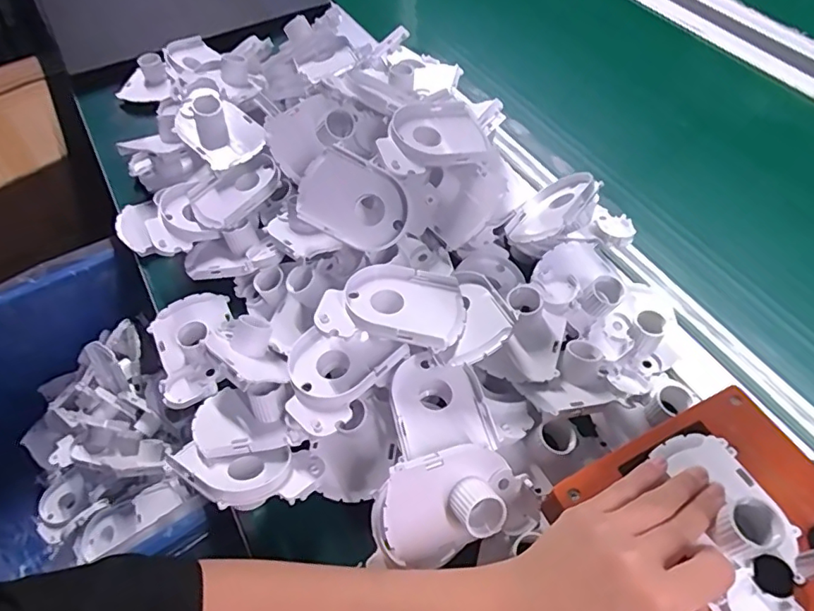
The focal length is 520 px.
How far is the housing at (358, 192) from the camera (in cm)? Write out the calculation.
Edges: (302, 177), (405, 232)
Real size ≈ 9.4 cm
Size in pixels = √((405 − 302)² + (232 − 177)²) = 117 px
Distance = focal length × real size ÷ size in pixels = 520 × 9.4 ÷ 117 = 41.8 cm
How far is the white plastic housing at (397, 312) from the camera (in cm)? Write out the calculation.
Edges: (344, 292), (465, 318)
Real size ≈ 8.9 cm
Size in pixels = √((465 − 344)² + (318 − 292)²) = 124 px
Distance = focal length × real size ÷ size in pixels = 520 × 8.9 ÷ 124 = 37.3 cm
